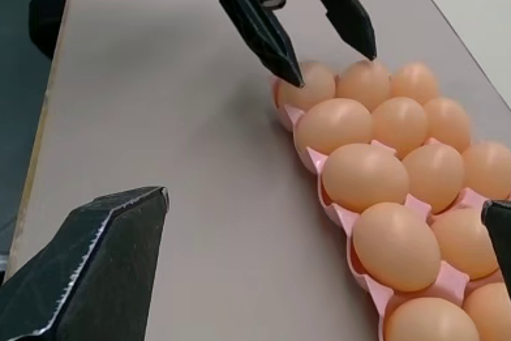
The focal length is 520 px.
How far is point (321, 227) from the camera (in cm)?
31.5
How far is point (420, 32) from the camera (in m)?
0.540
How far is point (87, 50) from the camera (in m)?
0.379
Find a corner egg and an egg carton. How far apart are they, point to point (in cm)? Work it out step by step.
Corner egg: at (364, 177), depth ≈ 28.0 cm
Egg carton: at (452, 282), depth ≈ 26.4 cm
Offset in the image plane ≈ 7.0 cm
Depth offset = 28.0 - 26.4 = 1.6 cm
Distance = √(offset in the image plane² + depth offset²) = √(7.0² + 1.6²) = 7.2 cm
